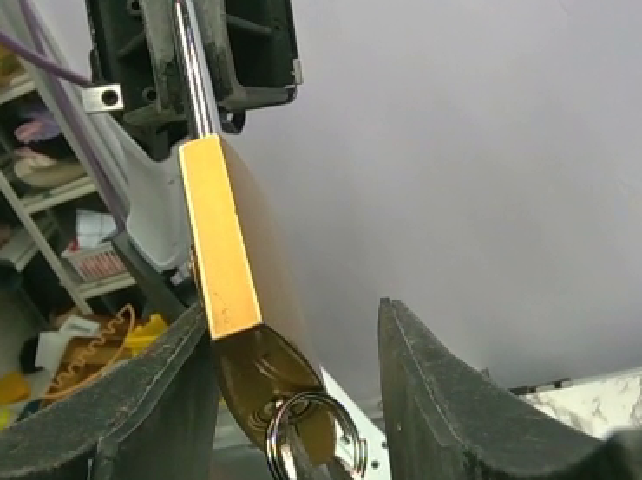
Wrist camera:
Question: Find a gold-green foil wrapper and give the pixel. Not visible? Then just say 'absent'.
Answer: absent

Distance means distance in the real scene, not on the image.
Question: Tell me the distance between the spot at [243, 255] and the spot at [77, 220].
Answer: 247.0 centimetres

Question: Tell me the distance from the viewpoint to the lilac wall at [601, 66]. Not visible? Then just say 'absent'.
Answer: 62.7 centimetres

